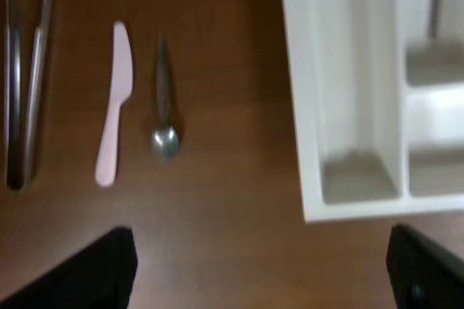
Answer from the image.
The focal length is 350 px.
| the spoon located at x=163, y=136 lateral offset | 10.9 centimeters to the left |
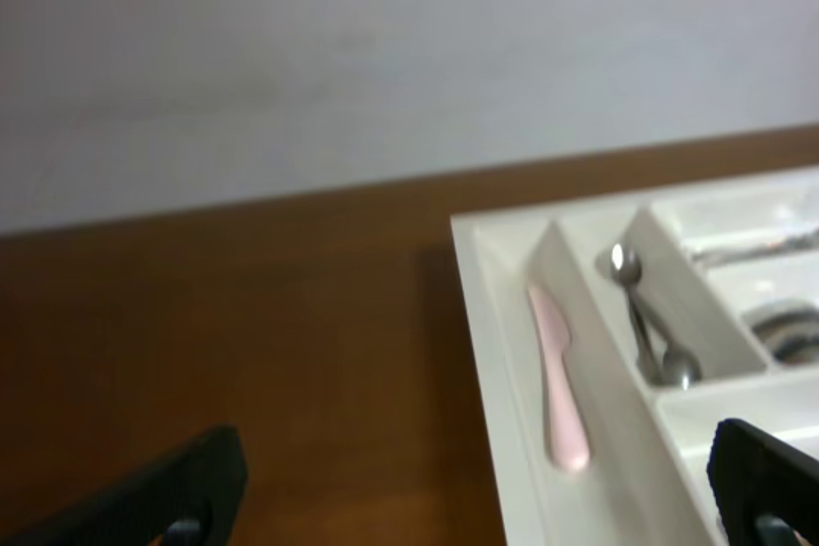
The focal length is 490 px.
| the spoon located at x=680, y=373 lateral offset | 14.1 centimeters to the right |
